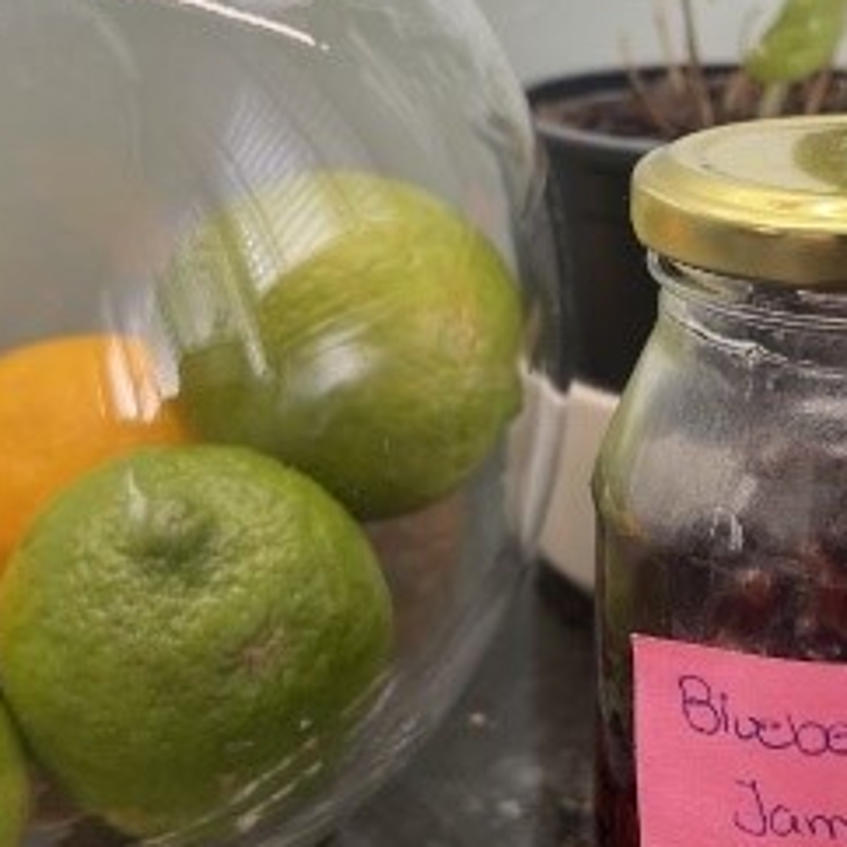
Estimate, in the real 3D scene, the distance from the black plant pot at (607, 208) to the orange fruit at (22, 453).
~6.5 inches
Confirm or deny: the citrus fruit at (187, 635) is wider than 1 inch.
yes
Farther one, the orange fruit at (22, 453) or the black plant pot?
the black plant pot
